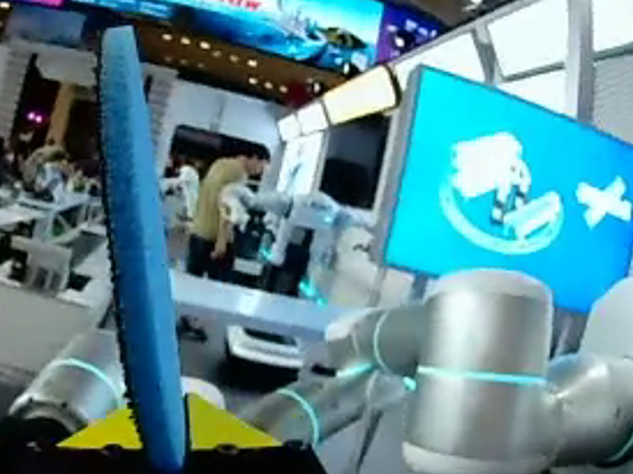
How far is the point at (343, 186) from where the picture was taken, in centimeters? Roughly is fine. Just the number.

662

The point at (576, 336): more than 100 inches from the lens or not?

no

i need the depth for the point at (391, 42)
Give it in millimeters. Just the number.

6792

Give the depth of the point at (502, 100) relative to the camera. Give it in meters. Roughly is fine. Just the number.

1.56

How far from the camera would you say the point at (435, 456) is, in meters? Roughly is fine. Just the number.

0.37

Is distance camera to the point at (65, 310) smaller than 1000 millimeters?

no

